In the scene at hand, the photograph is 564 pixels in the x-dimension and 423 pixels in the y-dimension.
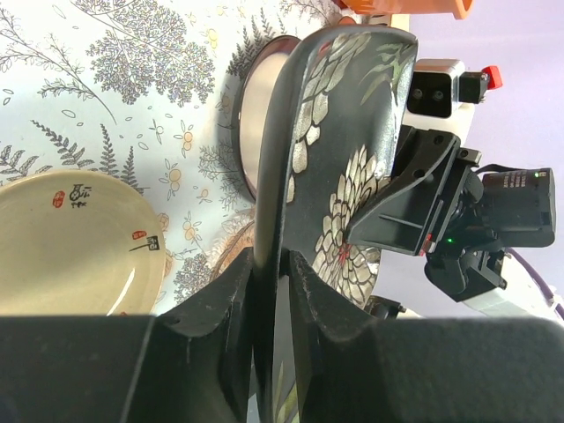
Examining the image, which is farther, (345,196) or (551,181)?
(551,181)

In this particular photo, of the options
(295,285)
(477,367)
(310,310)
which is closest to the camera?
(477,367)

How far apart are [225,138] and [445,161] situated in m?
0.204

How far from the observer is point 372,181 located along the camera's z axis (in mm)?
247

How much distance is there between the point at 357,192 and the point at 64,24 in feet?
0.696

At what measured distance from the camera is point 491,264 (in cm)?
36.4

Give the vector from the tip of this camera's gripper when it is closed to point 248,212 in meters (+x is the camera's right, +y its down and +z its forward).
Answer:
(-0.029, -0.020, 0.259)

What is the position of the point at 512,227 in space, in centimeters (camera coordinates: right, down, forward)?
(21.7, 1.2, 31.3)

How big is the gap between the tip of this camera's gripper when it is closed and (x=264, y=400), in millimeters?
56

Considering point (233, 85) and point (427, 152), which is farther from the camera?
point (233, 85)

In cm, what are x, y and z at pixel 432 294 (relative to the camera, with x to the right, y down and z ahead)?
(36.8, 18.7, 80.4)

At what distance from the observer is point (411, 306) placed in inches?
32.80

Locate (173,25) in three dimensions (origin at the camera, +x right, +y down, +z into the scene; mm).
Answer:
(-82, -151, 275)

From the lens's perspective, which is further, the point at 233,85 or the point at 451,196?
the point at 233,85

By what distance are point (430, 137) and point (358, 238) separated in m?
0.103

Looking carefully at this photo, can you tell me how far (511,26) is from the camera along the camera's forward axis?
663 mm

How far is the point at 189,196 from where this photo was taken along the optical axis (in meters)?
0.323

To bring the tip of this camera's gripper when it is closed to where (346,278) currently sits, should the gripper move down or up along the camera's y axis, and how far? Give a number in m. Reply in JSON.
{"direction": "down", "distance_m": 0.029}

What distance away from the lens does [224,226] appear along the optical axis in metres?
0.375

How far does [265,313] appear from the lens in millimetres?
118

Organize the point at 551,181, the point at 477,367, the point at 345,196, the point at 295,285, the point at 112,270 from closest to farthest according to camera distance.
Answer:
the point at 477,367, the point at 295,285, the point at 345,196, the point at 112,270, the point at 551,181

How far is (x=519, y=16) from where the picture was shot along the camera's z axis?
2.151ft

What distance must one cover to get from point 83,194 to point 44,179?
3.1 cm

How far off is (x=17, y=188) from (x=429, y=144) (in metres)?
0.276

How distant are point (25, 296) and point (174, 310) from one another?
0.191 meters

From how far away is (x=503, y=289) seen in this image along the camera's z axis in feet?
1.168

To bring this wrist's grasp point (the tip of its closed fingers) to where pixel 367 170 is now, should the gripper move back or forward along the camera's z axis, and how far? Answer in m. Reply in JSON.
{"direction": "forward", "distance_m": 0.088}
